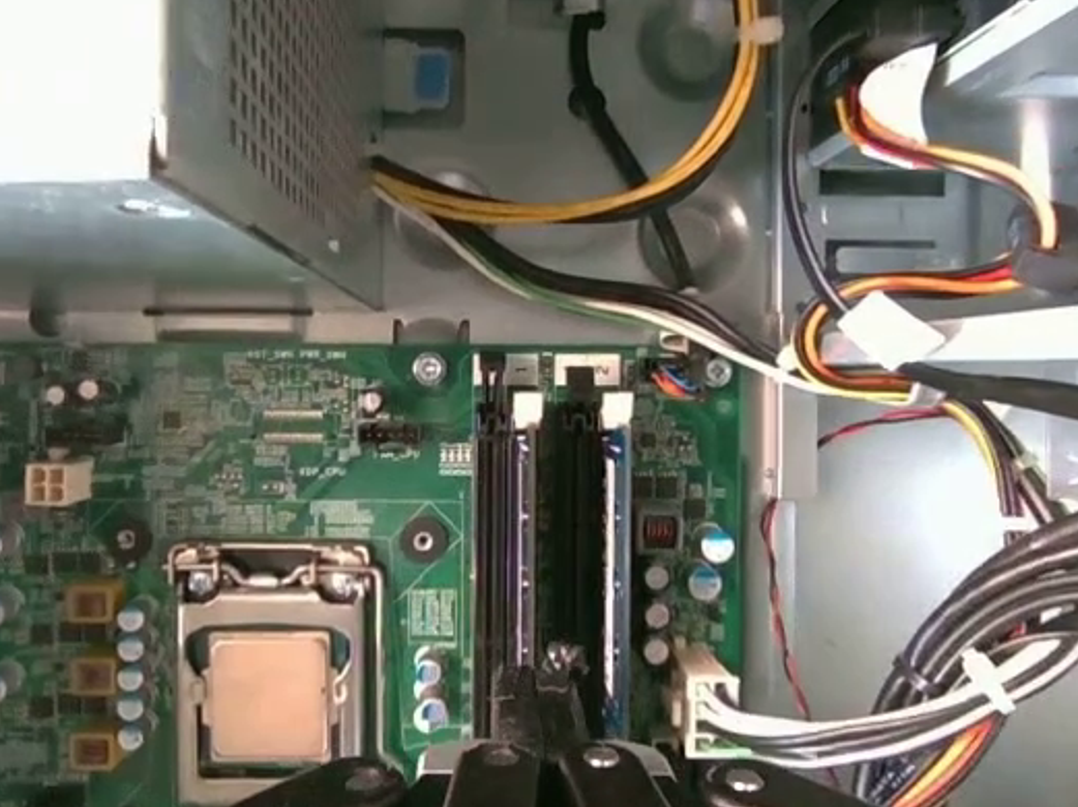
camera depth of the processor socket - 0.201 m
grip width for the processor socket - 0.031 m
